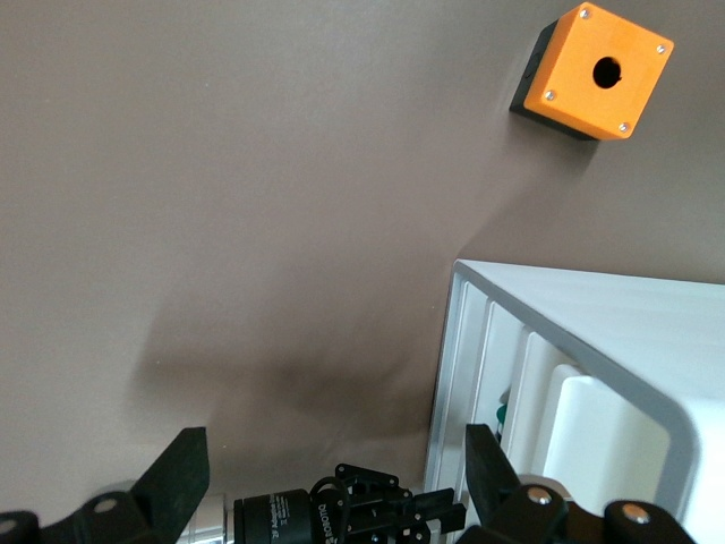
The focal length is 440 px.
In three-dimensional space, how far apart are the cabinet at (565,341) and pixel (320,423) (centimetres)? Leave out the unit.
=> 29.1
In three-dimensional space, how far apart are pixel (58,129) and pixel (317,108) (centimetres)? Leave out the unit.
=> 21.6
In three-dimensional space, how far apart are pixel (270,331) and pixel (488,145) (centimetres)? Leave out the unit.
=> 26.1
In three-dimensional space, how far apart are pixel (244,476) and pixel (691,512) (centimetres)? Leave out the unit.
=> 40.6
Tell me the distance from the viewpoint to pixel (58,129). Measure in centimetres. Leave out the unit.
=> 36.0
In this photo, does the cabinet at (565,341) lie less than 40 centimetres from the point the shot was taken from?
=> Yes.
